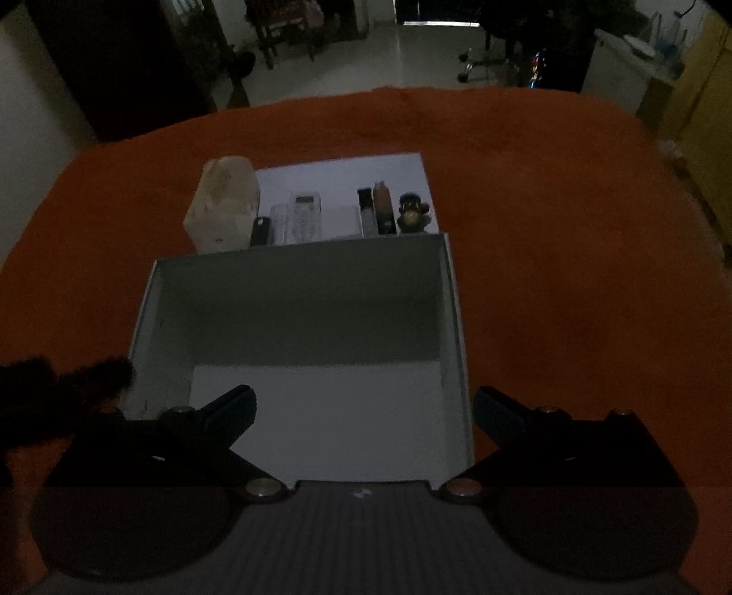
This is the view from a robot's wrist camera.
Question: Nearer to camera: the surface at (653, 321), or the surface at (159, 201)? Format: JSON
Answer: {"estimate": "surface at (653, 321)"}

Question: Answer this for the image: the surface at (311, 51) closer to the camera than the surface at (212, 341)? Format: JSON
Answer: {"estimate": false}

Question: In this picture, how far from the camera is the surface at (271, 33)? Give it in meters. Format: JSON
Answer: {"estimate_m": 2.02}

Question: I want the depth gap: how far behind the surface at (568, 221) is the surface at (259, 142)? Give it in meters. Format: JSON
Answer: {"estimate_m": 0.19}

